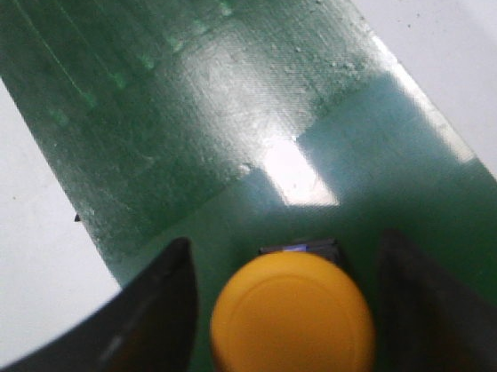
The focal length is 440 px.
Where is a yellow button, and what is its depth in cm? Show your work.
Pixel: (291, 313)
Endpoints: (213, 312), (369, 312)
Size in the image = 369 − 213 = 156 px
Actual size ≈ 4.1 cm
Depth = focal length × actual size / size in the image = 440 × 4.1 / 156 = 11.6 cm
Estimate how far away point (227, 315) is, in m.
0.11
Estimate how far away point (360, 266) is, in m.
0.17
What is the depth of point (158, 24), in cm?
19.7
